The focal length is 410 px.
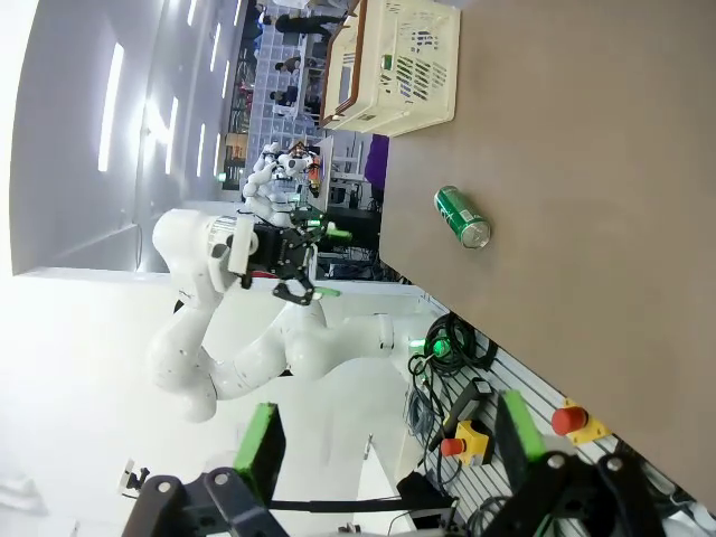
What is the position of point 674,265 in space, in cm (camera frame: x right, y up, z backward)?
(29.7, 0.9, -29.8)

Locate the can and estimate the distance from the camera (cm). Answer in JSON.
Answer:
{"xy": [461, 217], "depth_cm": 61.4}

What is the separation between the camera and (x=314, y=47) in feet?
17.58

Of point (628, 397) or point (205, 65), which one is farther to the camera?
point (205, 65)

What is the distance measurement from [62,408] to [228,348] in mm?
1012

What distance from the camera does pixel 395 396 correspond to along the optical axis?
7.157ft

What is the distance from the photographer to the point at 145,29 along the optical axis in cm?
284.1

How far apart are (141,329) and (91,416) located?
1.959ft

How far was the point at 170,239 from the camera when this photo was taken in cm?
63.7

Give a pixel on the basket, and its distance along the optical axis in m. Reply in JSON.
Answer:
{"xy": [398, 62], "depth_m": 0.682}

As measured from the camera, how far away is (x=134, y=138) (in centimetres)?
322.2

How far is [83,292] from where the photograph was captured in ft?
5.26

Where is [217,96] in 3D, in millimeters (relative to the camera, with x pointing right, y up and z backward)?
(-2113, 2694, -5474)

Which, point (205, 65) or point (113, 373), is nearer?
point (113, 373)

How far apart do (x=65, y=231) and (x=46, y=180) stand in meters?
0.42

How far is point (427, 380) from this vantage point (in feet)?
3.12

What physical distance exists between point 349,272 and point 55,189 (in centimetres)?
260.0

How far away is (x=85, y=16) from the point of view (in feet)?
5.70
